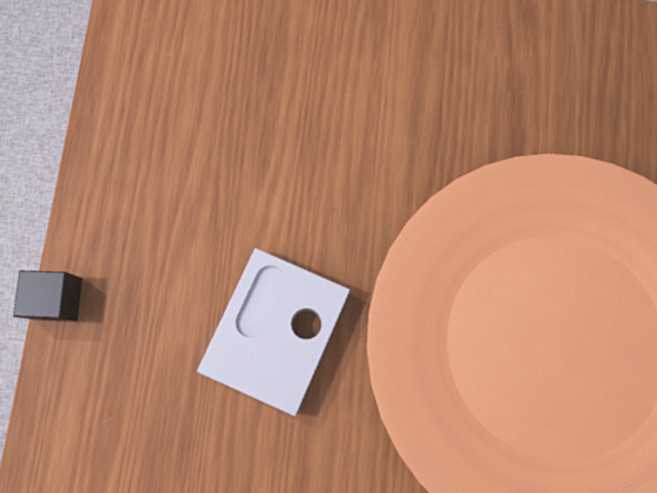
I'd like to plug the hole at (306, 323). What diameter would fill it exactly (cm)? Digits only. 1.9
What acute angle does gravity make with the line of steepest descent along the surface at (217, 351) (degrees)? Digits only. 90
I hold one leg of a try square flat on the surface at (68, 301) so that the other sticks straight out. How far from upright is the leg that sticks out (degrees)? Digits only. 90
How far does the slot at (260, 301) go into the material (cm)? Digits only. 0.4
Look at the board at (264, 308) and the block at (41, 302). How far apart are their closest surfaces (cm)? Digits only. 8.7
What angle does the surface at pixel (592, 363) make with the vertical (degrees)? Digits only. 90
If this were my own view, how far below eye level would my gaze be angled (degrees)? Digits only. 79
